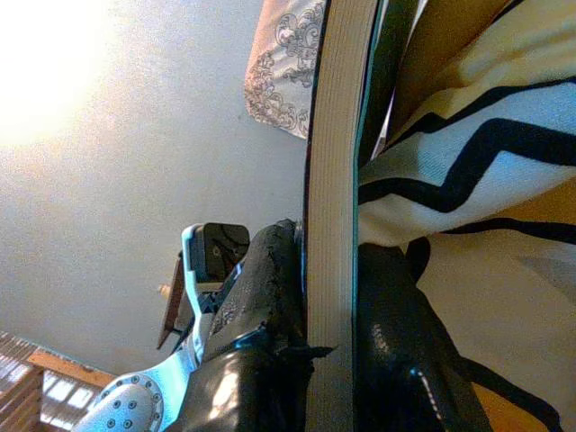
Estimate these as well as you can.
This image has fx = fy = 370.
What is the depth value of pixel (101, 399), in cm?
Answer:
around 26.9 centimetres
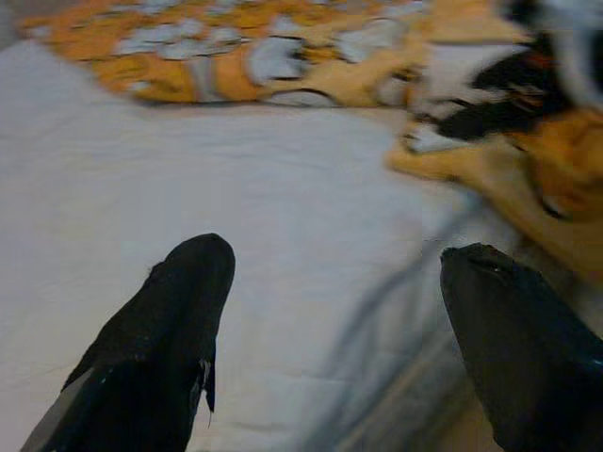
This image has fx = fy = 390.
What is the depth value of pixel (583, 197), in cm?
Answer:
around 39.2 centimetres
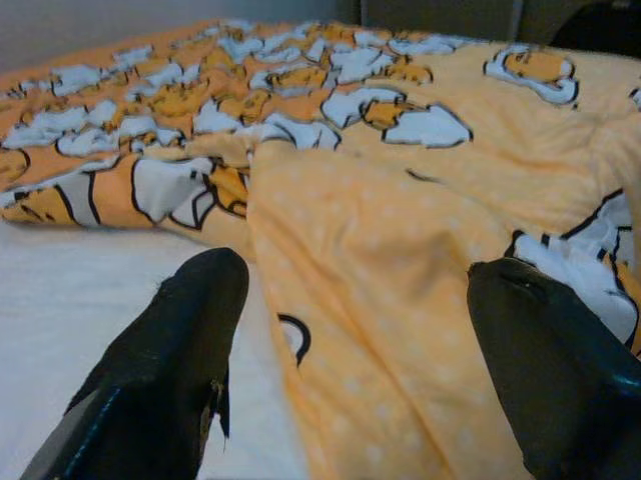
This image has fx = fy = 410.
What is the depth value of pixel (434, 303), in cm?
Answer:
around 30.3 centimetres
